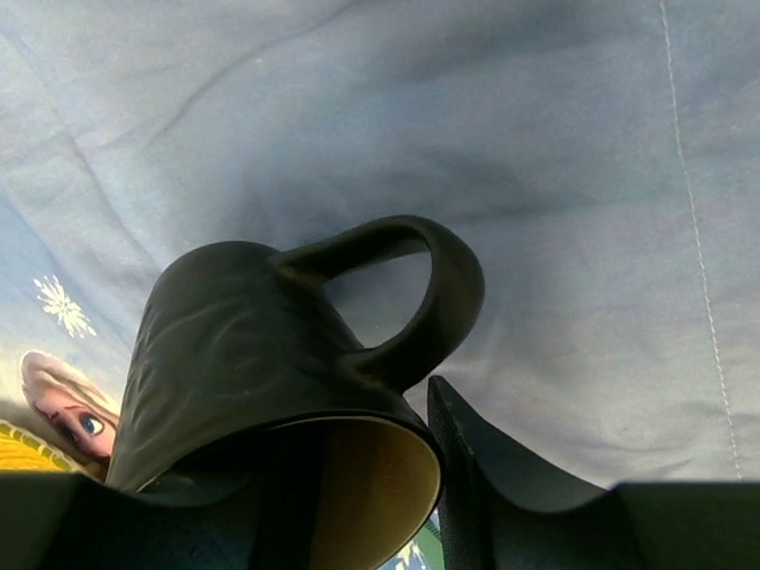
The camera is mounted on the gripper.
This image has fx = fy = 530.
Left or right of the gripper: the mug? left
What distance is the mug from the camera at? around 10.2 cm
